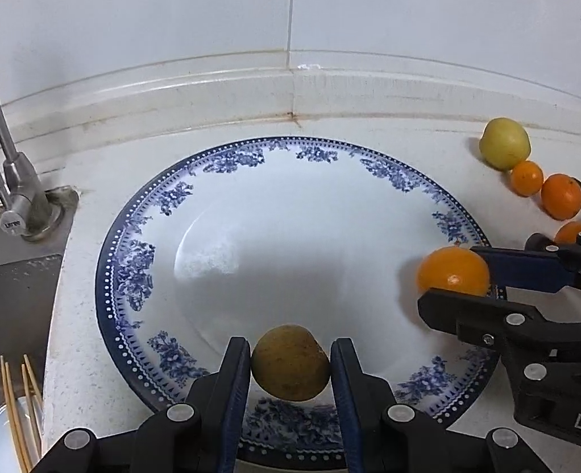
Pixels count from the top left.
tap in frame: Y
the spot at pixel x=165, y=90 farther than the brownish-yellow fruit at pixel x=291, y=362 by: 15.0 cm
pixel of the yellow-green fruit: x=505, y=143
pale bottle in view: N
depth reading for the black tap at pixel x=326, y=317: No black tap visible
